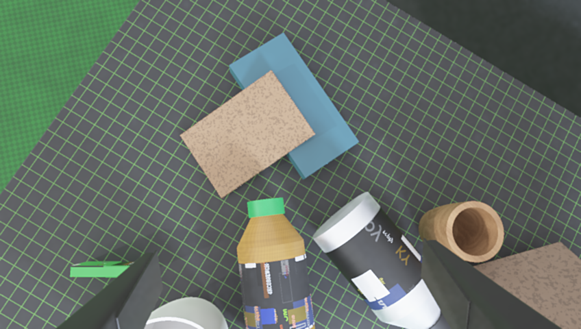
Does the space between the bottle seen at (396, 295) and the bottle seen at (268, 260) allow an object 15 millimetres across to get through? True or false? false
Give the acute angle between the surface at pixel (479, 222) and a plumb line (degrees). 2°
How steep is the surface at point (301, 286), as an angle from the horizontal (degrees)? 44°
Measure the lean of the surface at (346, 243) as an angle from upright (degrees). 60°
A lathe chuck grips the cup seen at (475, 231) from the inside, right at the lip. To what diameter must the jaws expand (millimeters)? 38 millimetres
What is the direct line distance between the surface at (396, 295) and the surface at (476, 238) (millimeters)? 94 millimetres
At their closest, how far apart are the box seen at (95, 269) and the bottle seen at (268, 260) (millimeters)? 77 millimetres
